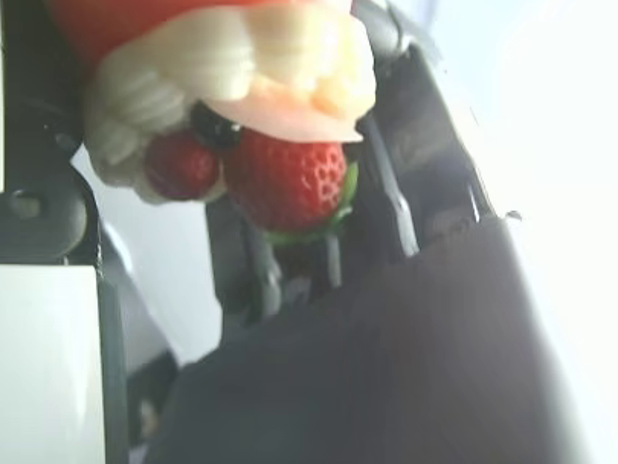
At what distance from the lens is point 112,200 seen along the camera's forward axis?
248mm

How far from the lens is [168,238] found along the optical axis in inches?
9.41

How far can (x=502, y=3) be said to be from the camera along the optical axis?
0.310 m

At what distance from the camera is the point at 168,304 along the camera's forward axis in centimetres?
23.1

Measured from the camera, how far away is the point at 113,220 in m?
0.246
